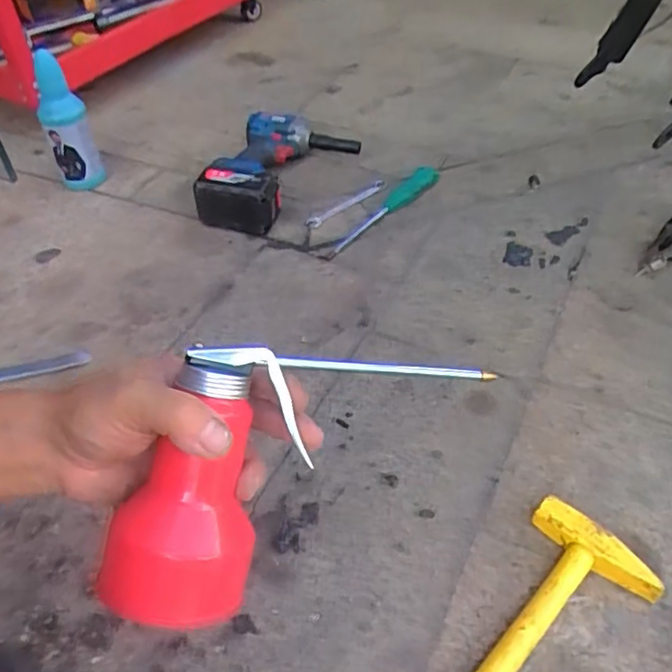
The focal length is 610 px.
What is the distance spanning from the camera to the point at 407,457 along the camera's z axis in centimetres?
62.8

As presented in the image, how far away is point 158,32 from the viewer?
102.4 cm

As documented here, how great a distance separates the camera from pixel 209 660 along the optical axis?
1.644 ft

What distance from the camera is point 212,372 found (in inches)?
12.56

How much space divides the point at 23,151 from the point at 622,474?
3.361 ft

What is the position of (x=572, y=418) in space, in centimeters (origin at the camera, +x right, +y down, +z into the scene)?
(24.9, 8.7, 64.9)

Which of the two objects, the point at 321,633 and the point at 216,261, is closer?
the point at 321,633

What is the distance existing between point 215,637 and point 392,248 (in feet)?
1.76

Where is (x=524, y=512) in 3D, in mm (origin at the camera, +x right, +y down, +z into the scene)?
(179, 168, 584)

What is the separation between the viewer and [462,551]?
55.7cm

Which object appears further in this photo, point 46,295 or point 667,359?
point 46,295

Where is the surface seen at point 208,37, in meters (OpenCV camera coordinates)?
(-0.277, -0.651, 1.329)

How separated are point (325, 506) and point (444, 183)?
1.781ft

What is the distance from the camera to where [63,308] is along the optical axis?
0.77 meters

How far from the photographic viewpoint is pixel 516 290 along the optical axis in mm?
771

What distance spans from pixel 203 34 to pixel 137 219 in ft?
2.11

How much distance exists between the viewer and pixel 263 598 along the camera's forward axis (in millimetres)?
536

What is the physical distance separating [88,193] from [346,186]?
0.41 metres

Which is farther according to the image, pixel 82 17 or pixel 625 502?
pixel 82 17

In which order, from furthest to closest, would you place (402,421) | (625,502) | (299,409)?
(402,421) > (625,502) > (299,409)

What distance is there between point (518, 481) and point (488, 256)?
0.33 metres

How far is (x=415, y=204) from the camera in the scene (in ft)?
2.93

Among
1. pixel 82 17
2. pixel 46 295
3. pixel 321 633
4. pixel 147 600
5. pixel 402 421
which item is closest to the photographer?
pixel 147 600
